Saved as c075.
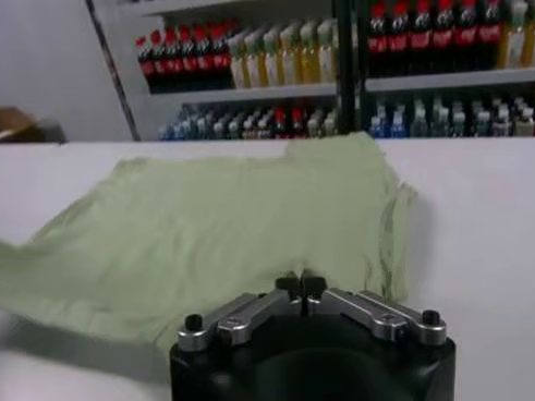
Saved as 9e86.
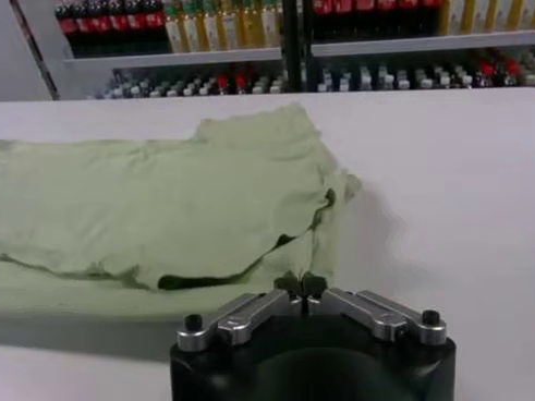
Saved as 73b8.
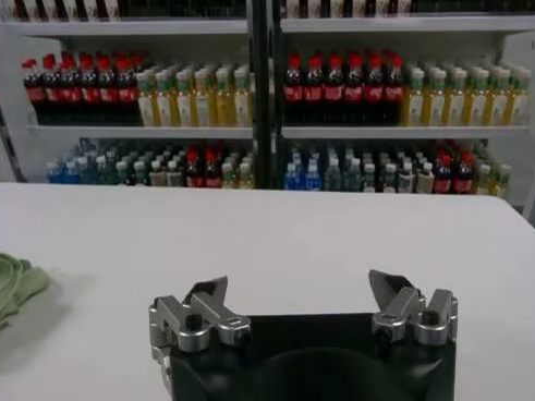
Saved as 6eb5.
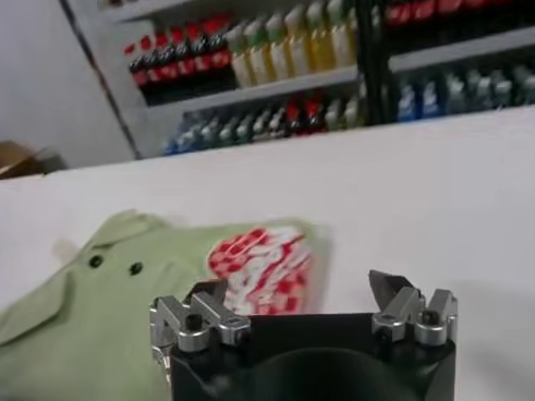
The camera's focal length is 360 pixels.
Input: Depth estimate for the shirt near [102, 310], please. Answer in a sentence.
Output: It's about 0.362 m away.
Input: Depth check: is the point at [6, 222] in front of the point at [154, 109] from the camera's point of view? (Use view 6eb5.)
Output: Yes
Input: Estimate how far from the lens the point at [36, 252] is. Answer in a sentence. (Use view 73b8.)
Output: The camera is 0.513 m from the point at [36, 252].
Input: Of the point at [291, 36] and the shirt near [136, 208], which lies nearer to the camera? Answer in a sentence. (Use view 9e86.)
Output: The shirt near [136, 208] is in front.
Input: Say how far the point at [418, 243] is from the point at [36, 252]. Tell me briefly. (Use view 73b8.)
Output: About 0.529 m.
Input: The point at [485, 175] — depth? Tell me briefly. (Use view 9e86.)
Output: Roughly 0.393 m.
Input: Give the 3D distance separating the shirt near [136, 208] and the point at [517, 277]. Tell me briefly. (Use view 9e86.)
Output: approx 0.376 m
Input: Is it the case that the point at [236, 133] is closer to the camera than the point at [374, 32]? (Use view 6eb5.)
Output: No
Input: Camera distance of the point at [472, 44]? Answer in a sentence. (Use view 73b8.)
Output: That's 1.441 m.
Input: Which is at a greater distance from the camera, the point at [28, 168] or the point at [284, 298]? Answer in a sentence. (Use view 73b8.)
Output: I think the point at [28, 168].
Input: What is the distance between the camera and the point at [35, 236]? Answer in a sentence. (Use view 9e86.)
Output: The depth is 0.392 m.
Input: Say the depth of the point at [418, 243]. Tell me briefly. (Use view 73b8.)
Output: 0.496 m from the camera.
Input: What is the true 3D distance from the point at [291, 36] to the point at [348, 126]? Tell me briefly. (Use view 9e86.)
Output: Approximately 0.776 m.
